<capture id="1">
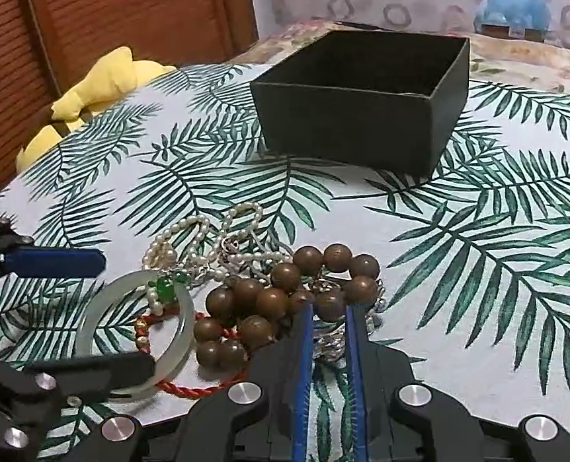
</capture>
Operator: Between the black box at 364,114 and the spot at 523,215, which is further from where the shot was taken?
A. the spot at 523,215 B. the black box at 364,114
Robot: B
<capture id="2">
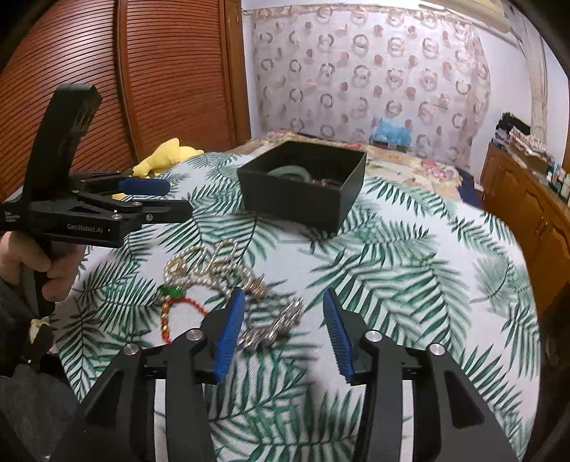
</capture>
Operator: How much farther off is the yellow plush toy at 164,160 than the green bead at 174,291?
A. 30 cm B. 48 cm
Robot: B
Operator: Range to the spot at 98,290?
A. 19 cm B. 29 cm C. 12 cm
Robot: A
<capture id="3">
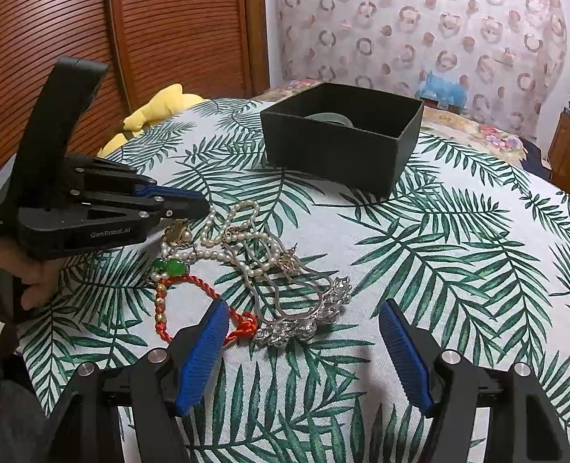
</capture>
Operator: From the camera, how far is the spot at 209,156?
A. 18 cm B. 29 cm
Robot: B
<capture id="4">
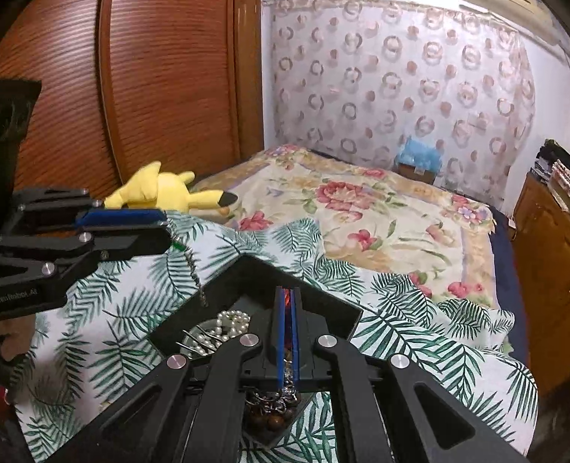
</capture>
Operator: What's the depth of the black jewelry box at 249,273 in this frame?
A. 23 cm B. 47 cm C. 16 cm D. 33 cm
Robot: A
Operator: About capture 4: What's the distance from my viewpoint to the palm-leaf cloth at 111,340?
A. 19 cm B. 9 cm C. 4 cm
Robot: A
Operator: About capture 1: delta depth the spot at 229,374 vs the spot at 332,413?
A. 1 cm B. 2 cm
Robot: B
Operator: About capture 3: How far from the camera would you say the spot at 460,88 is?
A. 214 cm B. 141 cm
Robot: B
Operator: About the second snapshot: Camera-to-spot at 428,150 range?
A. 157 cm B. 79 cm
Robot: A
